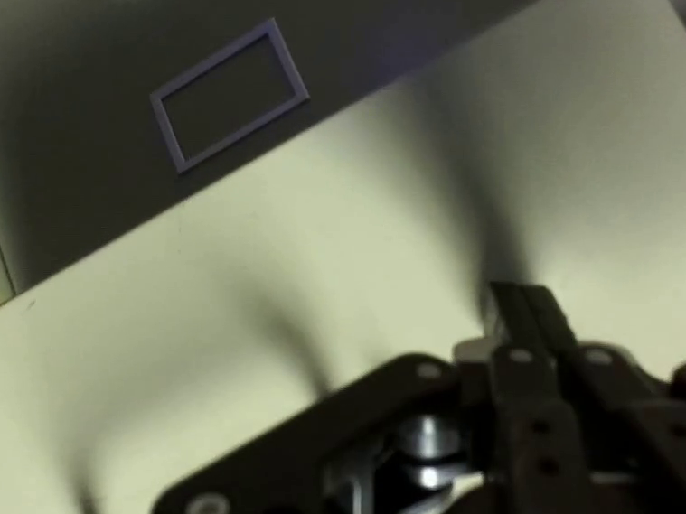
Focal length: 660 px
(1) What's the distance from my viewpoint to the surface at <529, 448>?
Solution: 0.090 meters
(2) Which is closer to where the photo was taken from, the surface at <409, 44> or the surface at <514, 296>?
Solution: the surface at <514, 296>
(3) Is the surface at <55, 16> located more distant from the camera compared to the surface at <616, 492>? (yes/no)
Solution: yes
